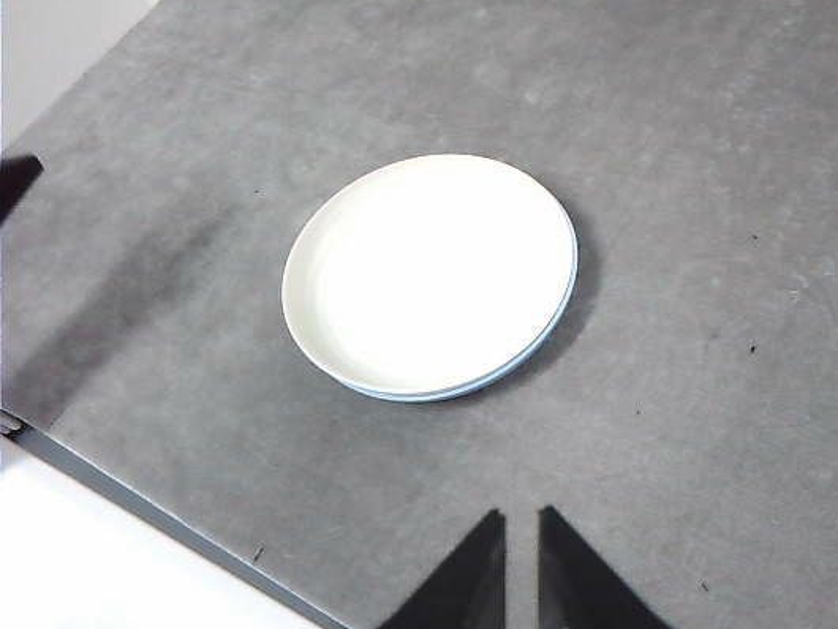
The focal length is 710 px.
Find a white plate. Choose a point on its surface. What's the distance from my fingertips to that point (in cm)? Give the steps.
Where the fingertips would meet: pixel (524, 532), depth ≈ 12.3 cm
White plate: pixel (429, 272), depth ≈ 51.0 cm
Ahead = object depth - fingertip depth = 51.0 - 12.3 = 38.7 cm
Right of the fingertips ≈ -6.5 cm
Down from the fingertips ≈ -9.3 cm
Straight-line distance = √(ahead² + right² + down²) = √(38.7² + (-6.5)² + (-9.3)²) = 40.3 cm
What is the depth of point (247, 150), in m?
0.641
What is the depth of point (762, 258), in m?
0.468
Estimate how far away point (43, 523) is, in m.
0.487
